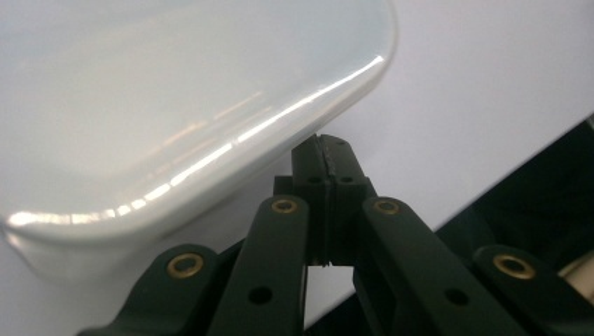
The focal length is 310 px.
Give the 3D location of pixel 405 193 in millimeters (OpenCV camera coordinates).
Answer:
(56, 13, 158)

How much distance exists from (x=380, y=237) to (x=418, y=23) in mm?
171

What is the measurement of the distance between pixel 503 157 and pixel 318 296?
0.14 metres

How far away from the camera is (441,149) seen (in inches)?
6.73

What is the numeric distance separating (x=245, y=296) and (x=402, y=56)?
170 mm

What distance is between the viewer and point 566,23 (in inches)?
9.13

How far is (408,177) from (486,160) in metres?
0.06

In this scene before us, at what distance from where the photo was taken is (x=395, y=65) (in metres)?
0.18

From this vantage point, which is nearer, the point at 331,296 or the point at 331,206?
the point at 331,206

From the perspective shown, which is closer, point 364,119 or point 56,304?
point 56,304

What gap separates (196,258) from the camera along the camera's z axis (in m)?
0.06

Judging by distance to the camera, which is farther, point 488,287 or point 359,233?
point 359,233

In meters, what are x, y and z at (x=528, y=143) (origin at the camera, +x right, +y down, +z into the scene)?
(0.147, -0.016, 0.191)

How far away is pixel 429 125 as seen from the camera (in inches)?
6.78

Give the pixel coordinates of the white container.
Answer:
(175, 105)

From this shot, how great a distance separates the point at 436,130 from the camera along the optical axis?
173 mm

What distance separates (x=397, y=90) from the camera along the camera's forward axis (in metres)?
0.17

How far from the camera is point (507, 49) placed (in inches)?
8.13
